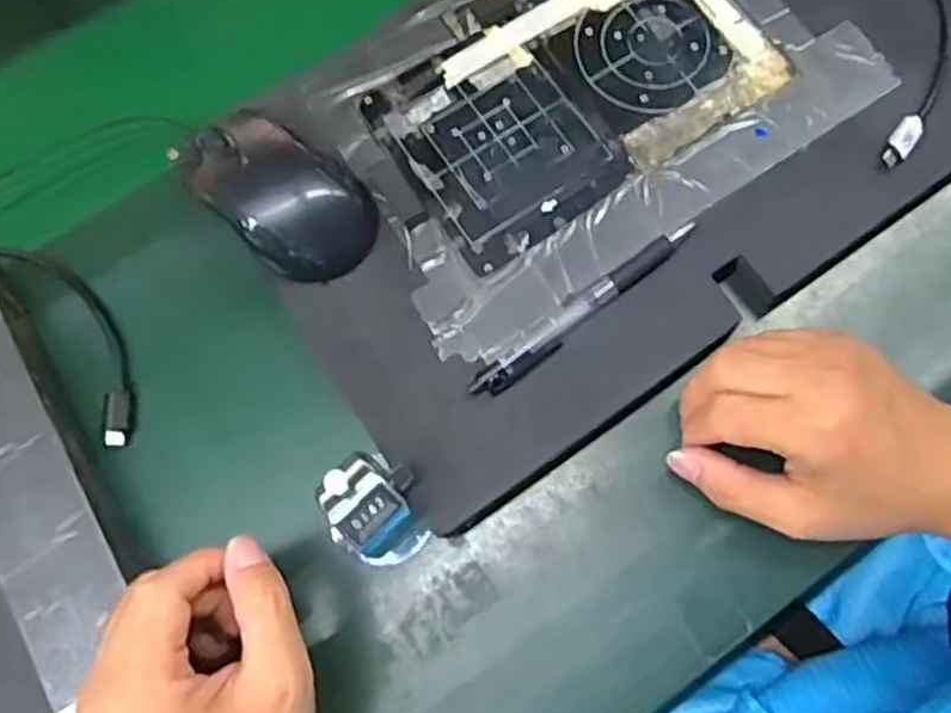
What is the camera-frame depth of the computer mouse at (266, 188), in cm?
40.8
